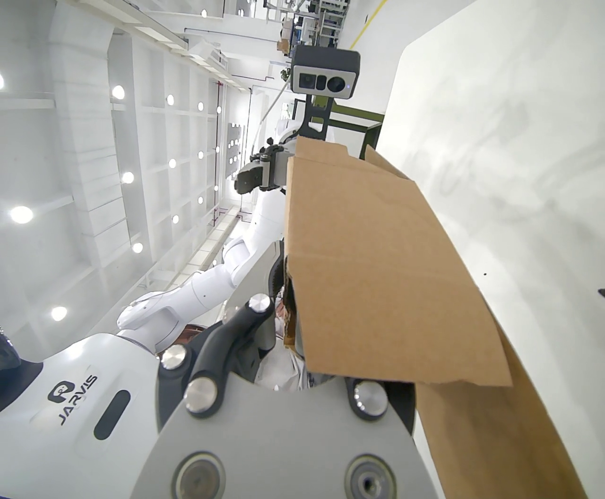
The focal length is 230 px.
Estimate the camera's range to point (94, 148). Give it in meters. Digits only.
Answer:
3.552
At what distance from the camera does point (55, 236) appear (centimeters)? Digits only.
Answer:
323.4
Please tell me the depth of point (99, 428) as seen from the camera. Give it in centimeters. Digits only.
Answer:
27.2
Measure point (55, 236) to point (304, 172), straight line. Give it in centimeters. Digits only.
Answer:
490.7
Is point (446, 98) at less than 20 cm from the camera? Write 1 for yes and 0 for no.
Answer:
0
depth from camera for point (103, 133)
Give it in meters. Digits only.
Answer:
3.672
